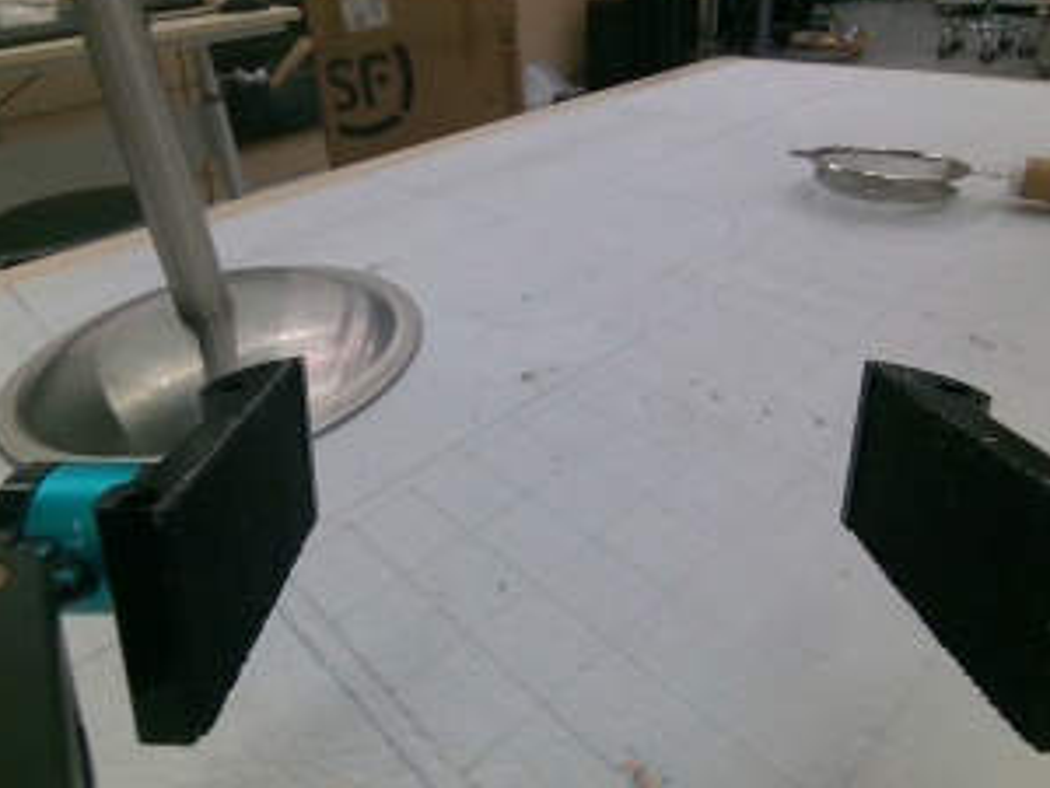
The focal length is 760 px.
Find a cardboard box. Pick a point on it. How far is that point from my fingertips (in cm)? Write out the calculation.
Where the fingertips would meet: pixel (572, 418), depth ≈ 11.4 cm
Cardboard box: pixel (418, 64), depth ≈ 187.7 cm
Forward = object depth − fingertip depth = 187.7 − 11.4 = 176.3 cm
Right of the fingertips ≈ -23.2 cm
Down from the fingertips ≈ -75.8 cm
Distance = √(forward² + right² + down²) = √(176.3² + (-23.2)² + (-75.8)²) = 193.3 cm
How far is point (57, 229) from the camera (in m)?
1.073
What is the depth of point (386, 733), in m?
0.143
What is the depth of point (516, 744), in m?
0.139
